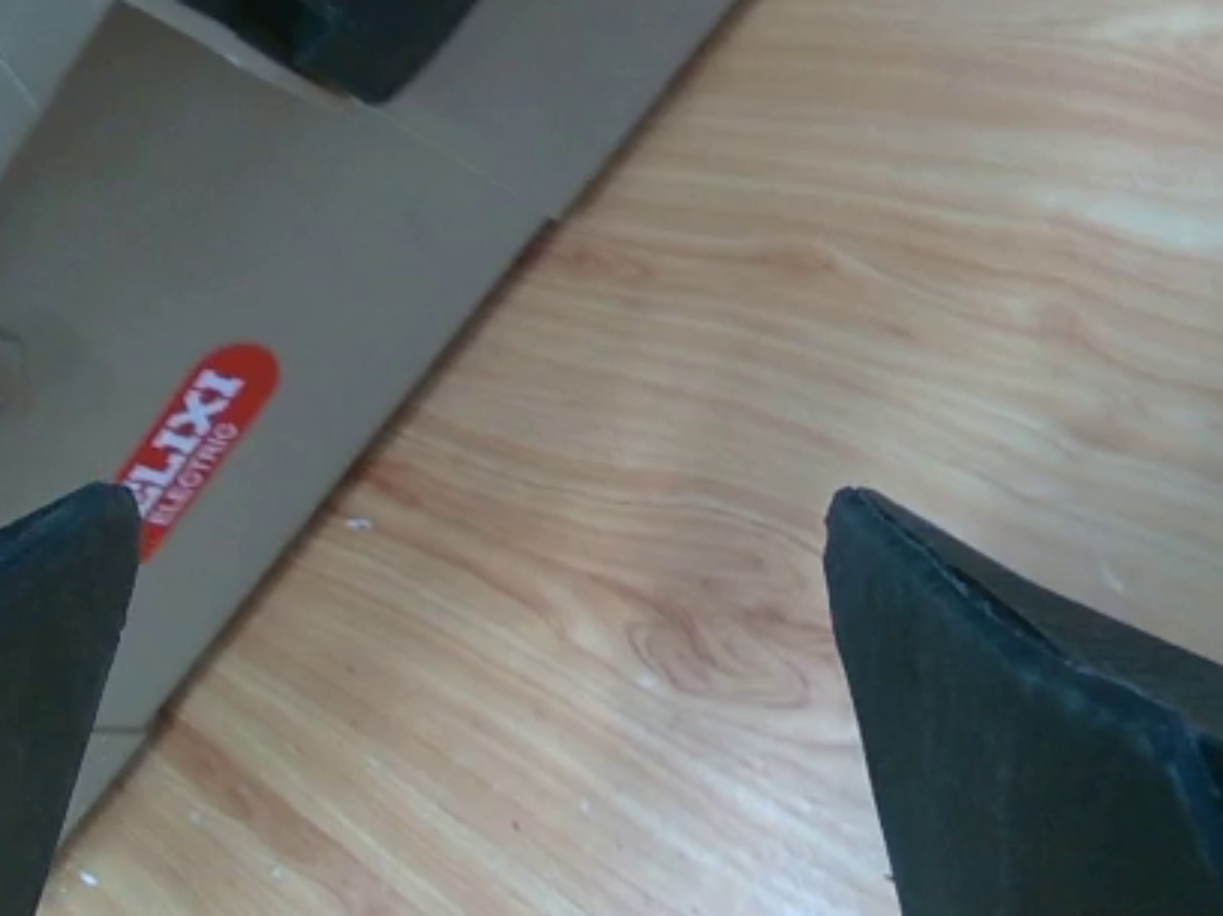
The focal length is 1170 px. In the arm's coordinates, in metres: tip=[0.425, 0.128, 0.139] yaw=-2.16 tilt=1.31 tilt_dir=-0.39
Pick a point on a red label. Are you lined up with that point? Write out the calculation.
Red label: at (223, 394)
Going straight down, the gripper lands at: (843, 639)
Gap right in the picture ≈ -0.125 m
Gap up in the picture ≈ 0.062 m
Picture right, in the arm's axes = (cos(yaw), sin(yaw)) = (cos(-2.16), sin(-2.16)) = (-0.556, -0.831)
Picture up, in the arm's axes = (-sin(yaw), cos(yaw)) = (0.831, -0.556)
Move = gap right × picture right + gap up × picture up = -0.125 × (-0.556, -0.831) + 0.062 × (0.831, -0.556) = (0.121, 0.069) m
New position = tip + move = (0.425, 0.128) + (0.121, 0.069) = (0.546, 0.197) m
Distance to move = √(0.121² + 0.069²) = 0.139 m
Lined up (within 0.02 m)? 0.139 ≥ 0.02, so no
